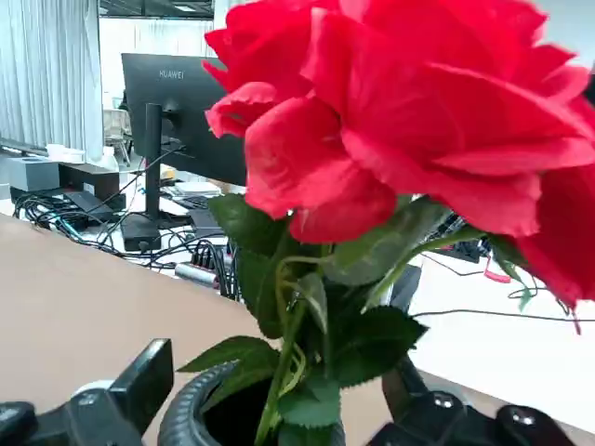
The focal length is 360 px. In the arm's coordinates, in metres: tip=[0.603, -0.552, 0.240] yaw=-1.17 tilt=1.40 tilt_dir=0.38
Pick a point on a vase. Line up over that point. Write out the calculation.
Vase: pixel (230, 423)
Spot straight below the gripper: (280, 345)
Gap right in the picture ≈ -0.020 m
Gap up in the picture ≈ 0.011 m, after correcting for the viewing angle (in raw pixels, the point is below the landing spot)
Picture right, in the arm's axes = (cos(yaw), sin(yaw)) = (cos(-1.17), sin(-1.17)) = (0.390, -0.921)
Picture up, in the arm's axes = (-sin(yaw), cos(yaw)) = (0.921, 0.390)
Move = gap right · picture right + gap up · picture up = -0.020 · (0.390, -0.921) + 0.011 · (0.921, 0.390) = (0.002, 0.023) m
Goal = tip + move = (0.603, -0.552) + (0.002, 0.023) = (0.605, -0.529) m
Distance to move = √(0.002² + 0.023²) = 0.023 m
Lined up already (within 0.02 m)? 0.023 ≥ 0.02, so no
